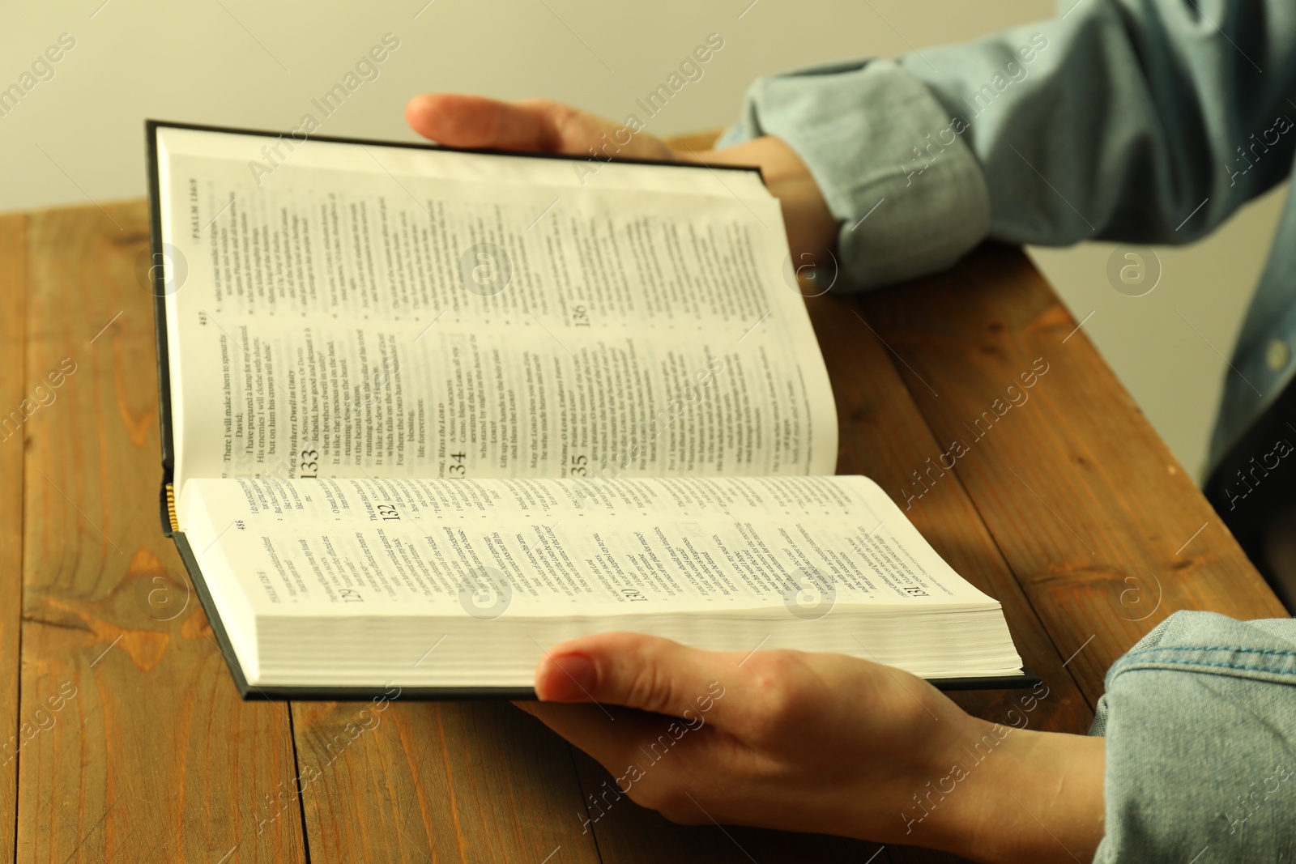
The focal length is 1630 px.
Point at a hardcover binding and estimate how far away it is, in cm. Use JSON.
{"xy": [170, 451], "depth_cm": 42.6}
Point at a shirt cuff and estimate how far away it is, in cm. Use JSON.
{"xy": [876, 166], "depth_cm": 56.3}
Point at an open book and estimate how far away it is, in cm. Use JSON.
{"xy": [511, 420], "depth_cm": 45.6}
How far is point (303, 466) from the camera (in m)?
0.436
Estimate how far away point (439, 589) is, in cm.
39.0
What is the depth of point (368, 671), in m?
0.375
